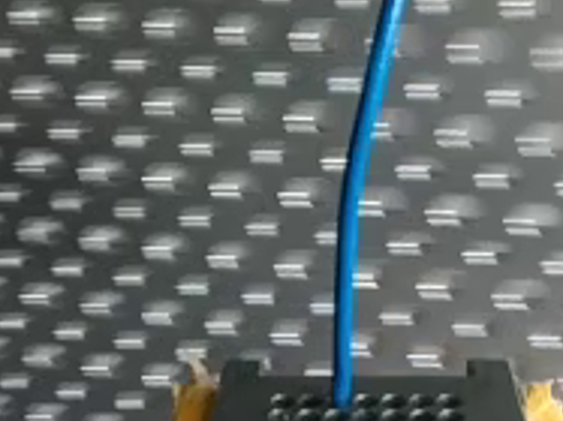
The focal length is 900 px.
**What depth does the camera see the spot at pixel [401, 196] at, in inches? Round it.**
The depth is 9in.

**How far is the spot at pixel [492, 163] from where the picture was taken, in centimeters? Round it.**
About 22cm.

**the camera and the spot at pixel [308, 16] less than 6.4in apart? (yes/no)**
No.

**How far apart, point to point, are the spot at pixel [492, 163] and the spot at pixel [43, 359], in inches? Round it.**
About 6in.

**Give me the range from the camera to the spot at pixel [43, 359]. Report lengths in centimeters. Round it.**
I'd estimate 28cm.

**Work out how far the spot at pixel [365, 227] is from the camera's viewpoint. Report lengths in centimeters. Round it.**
24cm from the camera.

